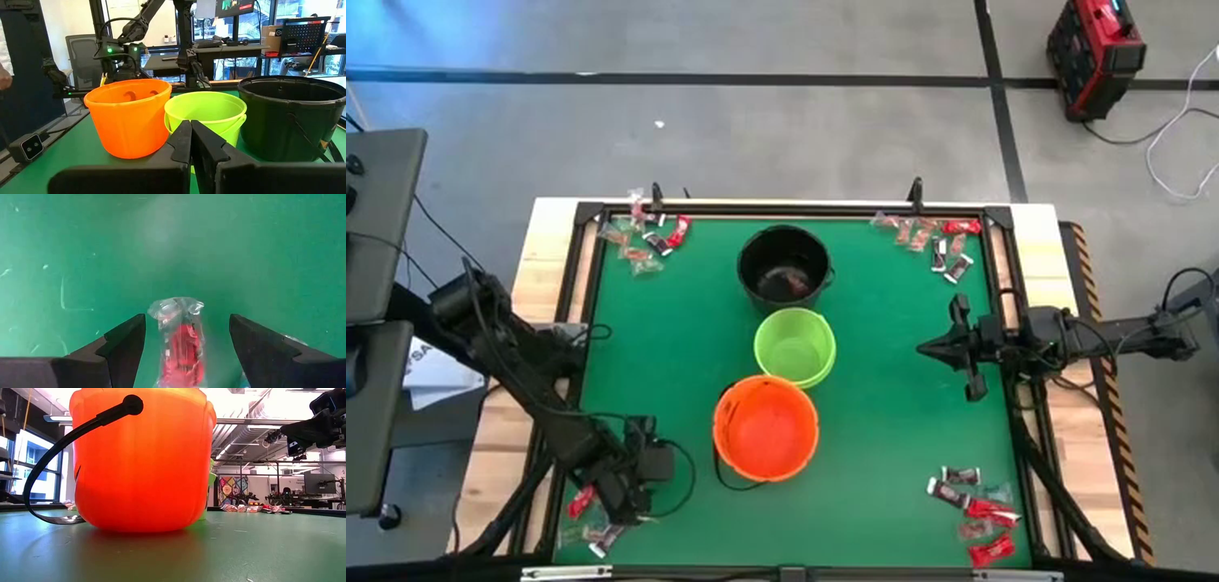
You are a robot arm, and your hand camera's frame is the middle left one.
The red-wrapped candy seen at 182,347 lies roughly 0.02 m from the fingertips.
